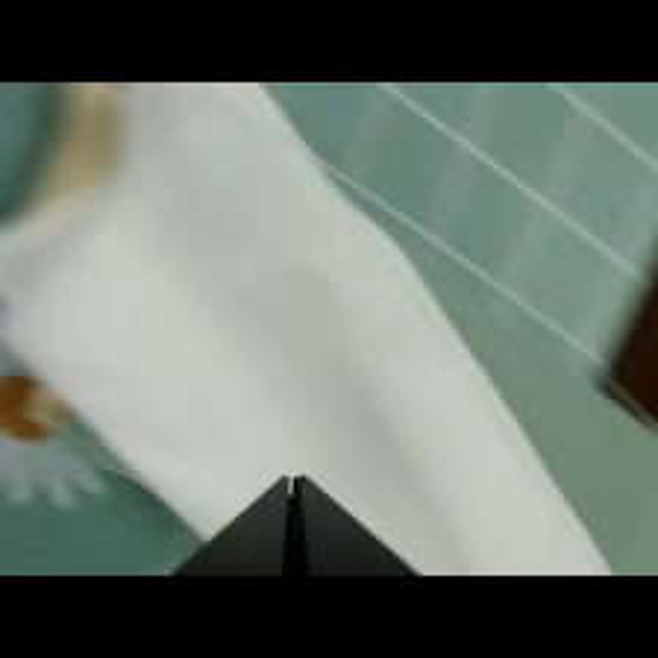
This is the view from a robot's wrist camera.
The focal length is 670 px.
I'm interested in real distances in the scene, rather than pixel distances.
the spot at pixel (359, 530) to the spot at pixel (157, 295) straight line ... 270 millimeters.
viewer distance to the spot at pixel (165, 309) ... 398 millimeters.
the spot at pixel (101, 107) → the spot at pixel (165, 309) length ... 118 millimeters.
the spot at pixel (257, 489) distance from viewpoint ... 431 millimeters.
the spot at pixel (268, 509) → the spot at pixel (324, 494) length ... 20 millimeters.
the spot at pixel (101, 107) camera depth ... 376 millimeters.
the spot at pixel (359, 530) distance to camera ... 154 millimeters.
farther from viewpoint the spot at pixel (157, 295) vs the spot at pixel (324, 494) ... The spot at pixel (157, 295).
